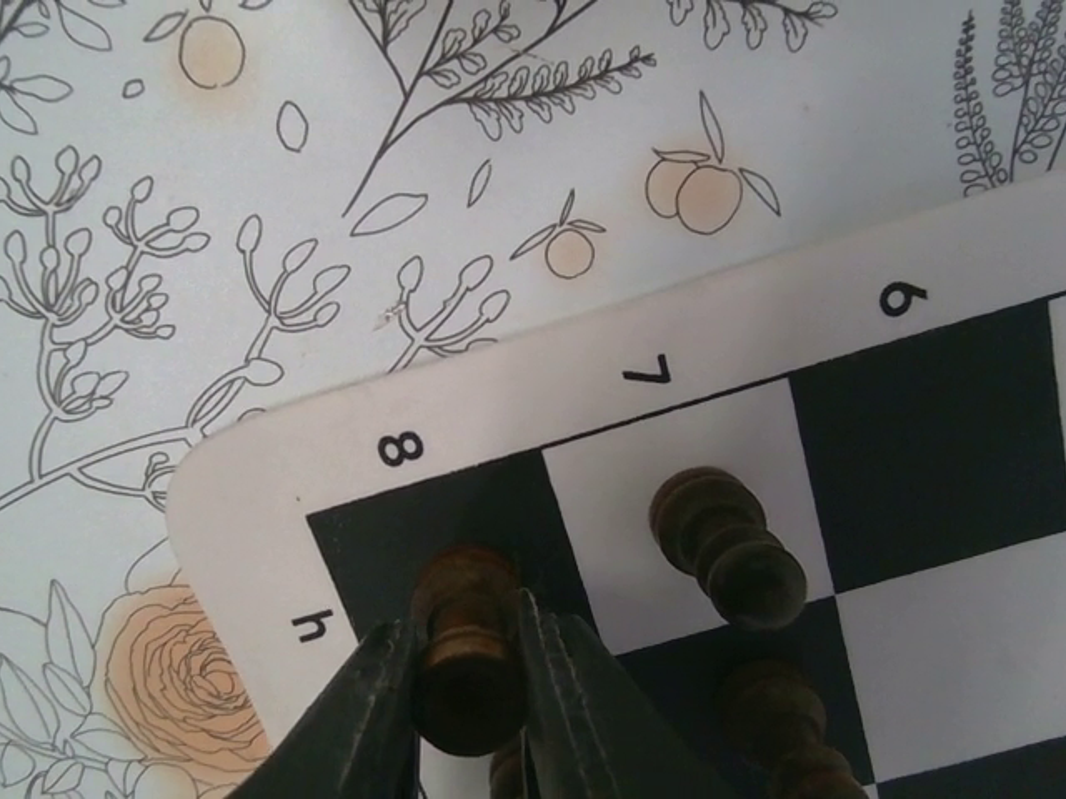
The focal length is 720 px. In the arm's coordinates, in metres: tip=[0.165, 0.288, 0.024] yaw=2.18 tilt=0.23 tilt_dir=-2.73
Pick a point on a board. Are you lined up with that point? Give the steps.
Board: at (915, 370)
Spot straight below the gripper: (484, 660)
Offset right in the picture ≈ 0.063 m
Offset up in the picture ≈ 0.035 m
Picture right, in the arm's axes = (cos(yaw), sin(yaw)) = (cos(2.18), sin(2.18)) = (-0.572, 0.820)
Picture up, in the arm's axes = (-sin(yaw), cos(yaw)) = (-0.820, -0.572)
Move = offset right * picture right + offset up * picture up = 0.063 * (-0.572, 0.820) + 0.035 * (-0.820, -0.572) = (-0.065, 0.032) m
New position = tip + move = (0.165, 0.288) + (-0.065, 0.032) = (0.100, 0.320) m
Distance to move = sqrt((-0.065)^2 + 0.032^2) = 0.072 m
Lined up (within 0.02 m)? 0.072 >= 0.02, so no
